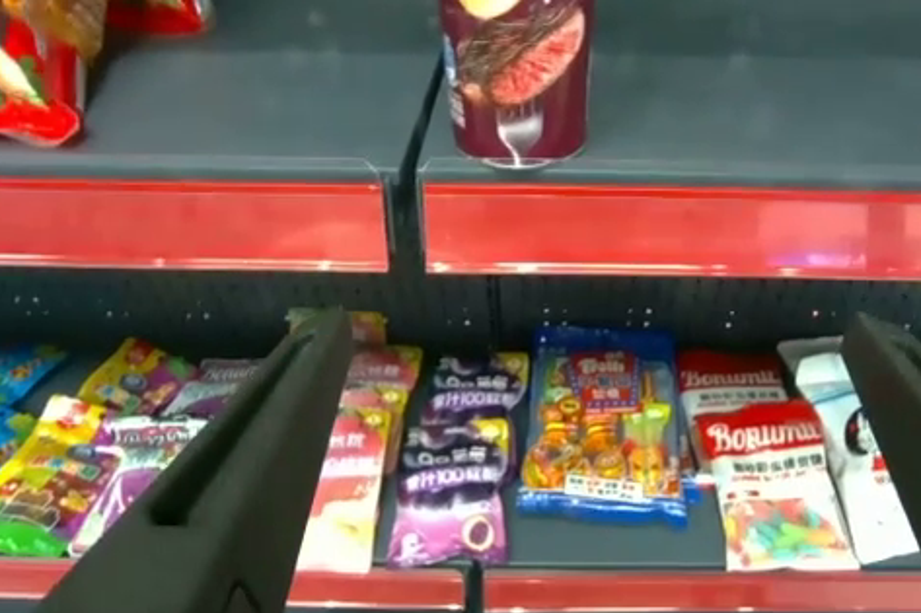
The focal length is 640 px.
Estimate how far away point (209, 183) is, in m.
0.283
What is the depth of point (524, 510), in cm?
59.9
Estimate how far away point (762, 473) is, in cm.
61.6
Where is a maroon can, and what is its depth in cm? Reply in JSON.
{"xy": [513, 39], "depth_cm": 24.5}
